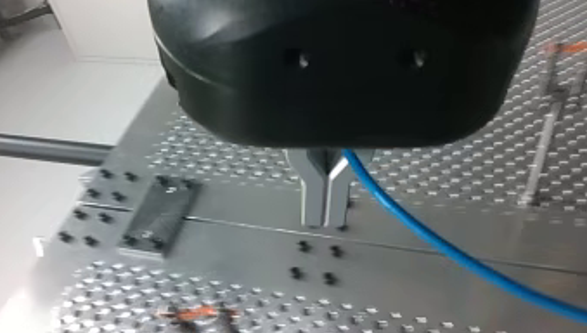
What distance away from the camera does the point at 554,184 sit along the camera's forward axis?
19.93 inches

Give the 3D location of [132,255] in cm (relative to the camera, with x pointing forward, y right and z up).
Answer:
(50.0, -15.5, -8.6)

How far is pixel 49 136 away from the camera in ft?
5.954

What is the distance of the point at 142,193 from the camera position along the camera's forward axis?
1.837 ft

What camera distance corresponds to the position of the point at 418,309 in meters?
0.428

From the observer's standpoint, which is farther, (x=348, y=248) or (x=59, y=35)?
(x=59, y=35)

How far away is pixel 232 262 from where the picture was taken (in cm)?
48.2

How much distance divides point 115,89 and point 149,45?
205 millimetres

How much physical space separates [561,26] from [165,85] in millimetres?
521

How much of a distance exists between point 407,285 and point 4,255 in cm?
141.0

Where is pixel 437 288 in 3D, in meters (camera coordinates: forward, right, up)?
(0.439, 0.120, -0.102)

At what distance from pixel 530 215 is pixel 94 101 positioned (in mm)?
1740

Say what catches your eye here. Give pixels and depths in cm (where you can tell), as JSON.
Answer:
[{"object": "clip post", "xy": [548, 125], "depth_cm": 43.8}, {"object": "blue cable", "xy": [466, 261]}]

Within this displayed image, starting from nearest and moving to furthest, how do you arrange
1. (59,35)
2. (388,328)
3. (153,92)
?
1. (388,328)
2. (153,92)
3. (59,35)

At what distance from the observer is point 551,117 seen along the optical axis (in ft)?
1.417

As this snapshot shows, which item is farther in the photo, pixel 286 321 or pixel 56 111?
pixel 56 111

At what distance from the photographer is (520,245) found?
1.515 feet

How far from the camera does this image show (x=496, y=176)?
1.716 feet
